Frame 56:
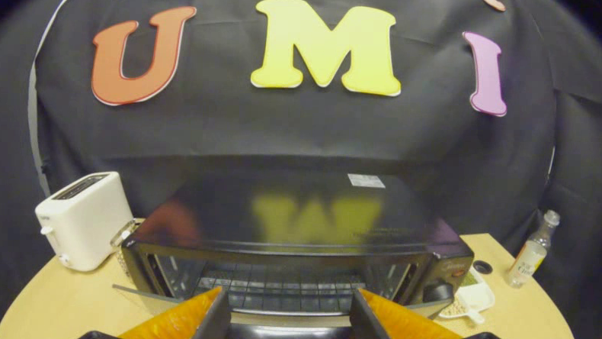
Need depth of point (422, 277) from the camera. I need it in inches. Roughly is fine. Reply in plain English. It's 7 in away.
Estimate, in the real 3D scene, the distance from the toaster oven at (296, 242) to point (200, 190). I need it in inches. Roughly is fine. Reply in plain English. ~7 in
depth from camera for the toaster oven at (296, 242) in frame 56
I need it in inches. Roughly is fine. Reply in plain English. 8 in.
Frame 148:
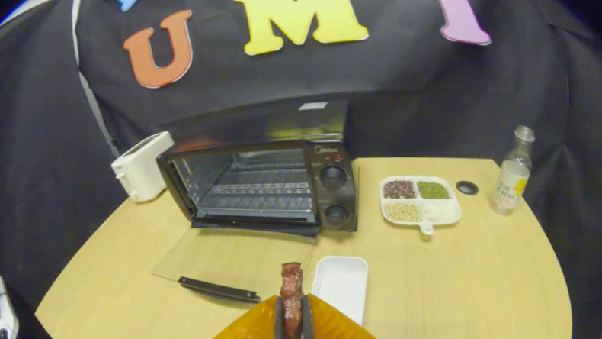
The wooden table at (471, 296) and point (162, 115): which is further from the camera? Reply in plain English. Point (162, 115) is farther.
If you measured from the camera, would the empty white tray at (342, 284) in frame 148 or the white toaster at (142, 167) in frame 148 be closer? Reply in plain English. The empty white tray is in front.
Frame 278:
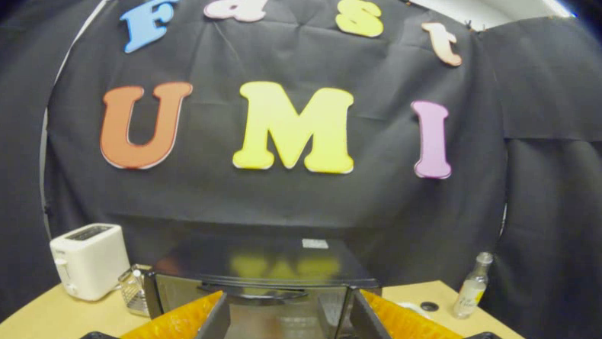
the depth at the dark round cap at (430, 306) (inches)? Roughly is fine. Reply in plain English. About 19 in.
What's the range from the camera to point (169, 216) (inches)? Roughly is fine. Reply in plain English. Estimated at 25 in.
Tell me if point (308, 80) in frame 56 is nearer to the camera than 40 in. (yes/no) yes
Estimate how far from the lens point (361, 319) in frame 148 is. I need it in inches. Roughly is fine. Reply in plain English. The depth is 10 in.
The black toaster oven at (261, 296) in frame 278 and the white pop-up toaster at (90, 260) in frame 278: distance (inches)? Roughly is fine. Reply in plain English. I get 17 in.
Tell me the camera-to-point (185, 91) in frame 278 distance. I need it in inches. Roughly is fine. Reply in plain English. Approximately 26 in.
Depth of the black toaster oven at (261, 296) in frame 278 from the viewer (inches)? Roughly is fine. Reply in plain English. Somewhere near 11 in.
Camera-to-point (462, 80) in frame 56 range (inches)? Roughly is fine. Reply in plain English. Depth: 21 in.
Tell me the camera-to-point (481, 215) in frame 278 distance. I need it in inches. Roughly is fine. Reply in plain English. The camera is 30 in from point (481, 215) in frame 278.
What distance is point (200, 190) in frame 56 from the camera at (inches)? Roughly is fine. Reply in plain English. That's 12 in.
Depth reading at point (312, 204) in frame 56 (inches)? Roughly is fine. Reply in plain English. I'd estimate 10 in.
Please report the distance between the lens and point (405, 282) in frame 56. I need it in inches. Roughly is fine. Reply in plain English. Maybe 8 in.
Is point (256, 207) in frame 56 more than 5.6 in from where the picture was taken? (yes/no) yes
